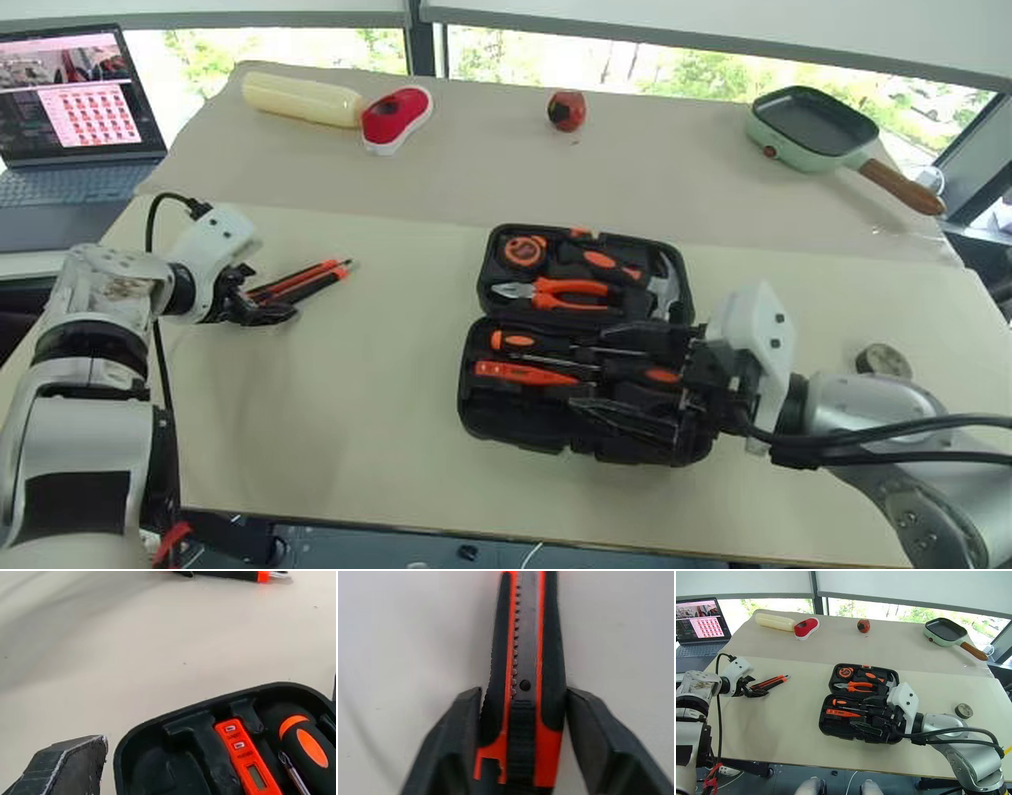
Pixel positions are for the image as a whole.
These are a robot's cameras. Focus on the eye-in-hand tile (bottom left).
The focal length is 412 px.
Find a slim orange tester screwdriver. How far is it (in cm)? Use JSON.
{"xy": [257, 785], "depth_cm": 22.6}
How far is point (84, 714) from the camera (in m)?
0.293
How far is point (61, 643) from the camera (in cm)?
34.7
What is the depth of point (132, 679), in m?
0.315
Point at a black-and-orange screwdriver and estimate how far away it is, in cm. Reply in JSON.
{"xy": [319, 759], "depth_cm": 23.3}
